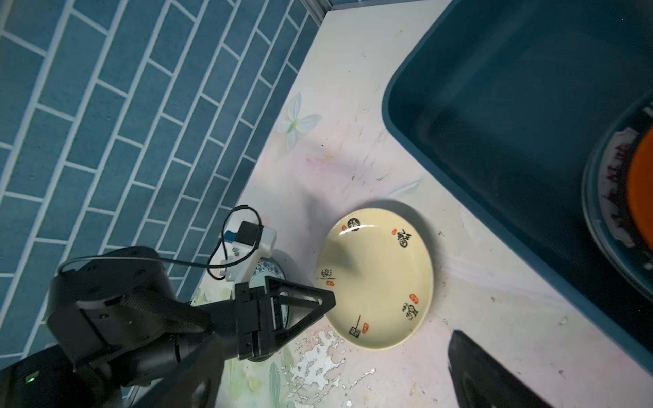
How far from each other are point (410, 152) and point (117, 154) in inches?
18.16

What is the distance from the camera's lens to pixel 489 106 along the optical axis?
0.246 meters

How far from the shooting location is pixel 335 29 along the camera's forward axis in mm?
441

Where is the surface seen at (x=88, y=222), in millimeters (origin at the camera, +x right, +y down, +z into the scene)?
(-418, 18, 396)

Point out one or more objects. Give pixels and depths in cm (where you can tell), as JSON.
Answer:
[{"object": "orange plate", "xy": [642, 190]}, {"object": "plastic bin", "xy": [494, 106], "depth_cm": 24.3}, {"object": "pale yellow plate", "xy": [377, 279], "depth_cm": 28.1}]

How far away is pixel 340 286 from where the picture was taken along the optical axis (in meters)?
0.308

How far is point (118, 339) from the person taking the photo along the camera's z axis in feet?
0.551

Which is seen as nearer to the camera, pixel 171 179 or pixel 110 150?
pixel 110 150

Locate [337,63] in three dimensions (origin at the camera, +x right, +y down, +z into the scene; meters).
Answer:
(0.014, -0.250, 0.417)

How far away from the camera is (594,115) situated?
0.198 m

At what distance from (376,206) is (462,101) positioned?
5.85 inches

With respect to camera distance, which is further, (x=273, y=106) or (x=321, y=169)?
(x=273, y=106)

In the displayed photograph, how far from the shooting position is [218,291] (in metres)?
0.479

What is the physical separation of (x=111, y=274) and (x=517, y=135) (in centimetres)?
36.7

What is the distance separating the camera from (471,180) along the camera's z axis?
0.240 m

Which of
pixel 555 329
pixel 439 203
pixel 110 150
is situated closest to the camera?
pixel 555 329

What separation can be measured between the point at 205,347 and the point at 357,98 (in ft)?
1.207

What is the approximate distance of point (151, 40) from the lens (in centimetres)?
35.1
